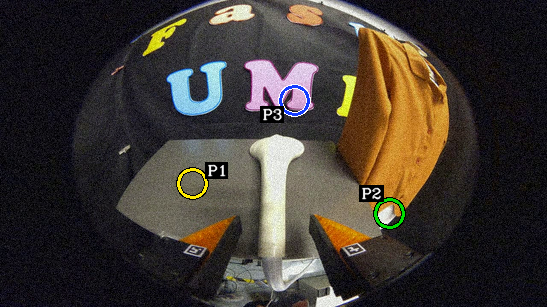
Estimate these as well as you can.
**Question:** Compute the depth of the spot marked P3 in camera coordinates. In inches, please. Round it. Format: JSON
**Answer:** {"answer_in": 24}

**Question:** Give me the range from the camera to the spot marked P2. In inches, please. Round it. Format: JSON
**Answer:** {"answer_in": 14}

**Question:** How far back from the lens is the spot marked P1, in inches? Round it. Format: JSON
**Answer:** {"answer_in": 9}

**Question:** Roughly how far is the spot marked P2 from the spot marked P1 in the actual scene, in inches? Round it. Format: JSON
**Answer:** {"answer_in": 24}

